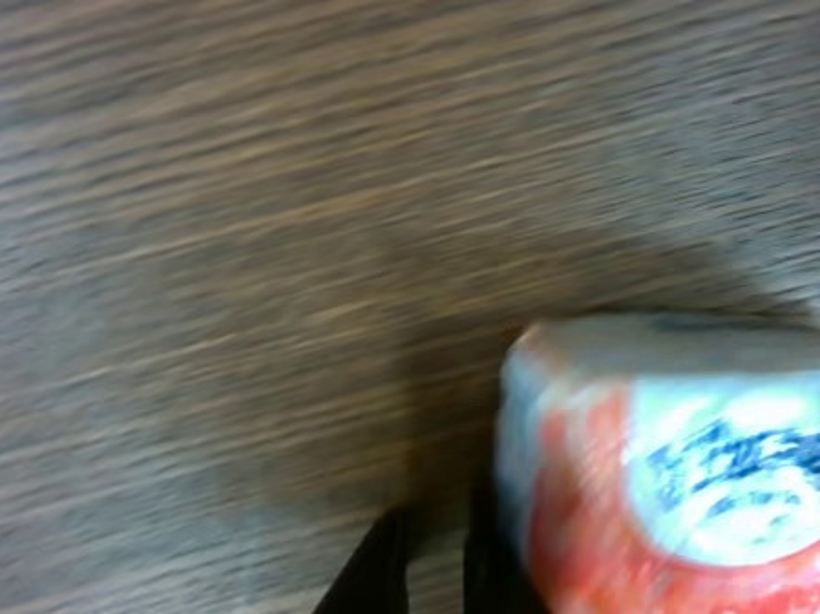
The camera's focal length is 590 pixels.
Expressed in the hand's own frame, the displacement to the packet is 36 millimetres to the right, 28 millimetres up and 11 millimetres back.
